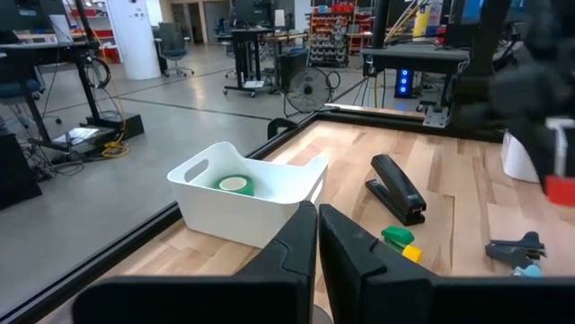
Along the gripper's forward direction, how far do the fingertips have left to the black stapler near (x=394, y=187) (cm)? Roughly is fine. Write numbers in words. twenty-nine centimetres
Left or right: which way must the jaws travel to line up with the black stapler near (x=394, y=187)? right
